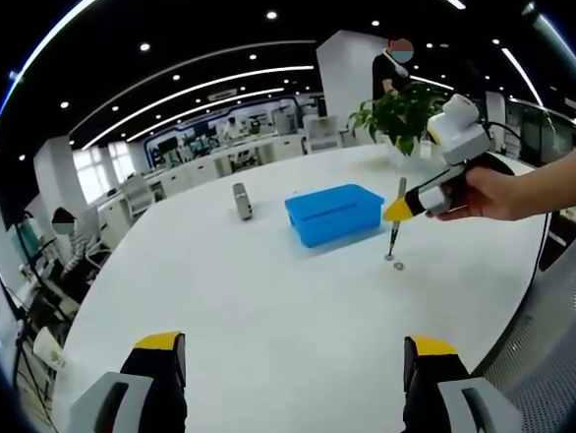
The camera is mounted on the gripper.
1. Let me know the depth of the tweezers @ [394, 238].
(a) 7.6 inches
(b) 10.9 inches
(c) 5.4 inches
b
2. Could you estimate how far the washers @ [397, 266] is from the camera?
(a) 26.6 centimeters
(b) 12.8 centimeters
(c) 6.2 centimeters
a
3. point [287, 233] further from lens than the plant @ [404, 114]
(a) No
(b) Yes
a
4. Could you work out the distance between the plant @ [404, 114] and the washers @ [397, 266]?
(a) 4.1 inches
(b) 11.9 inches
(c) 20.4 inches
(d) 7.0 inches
c
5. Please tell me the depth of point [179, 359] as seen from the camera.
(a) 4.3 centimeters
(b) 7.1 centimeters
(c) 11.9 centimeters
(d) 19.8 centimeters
b
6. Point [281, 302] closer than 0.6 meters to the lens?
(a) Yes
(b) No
a
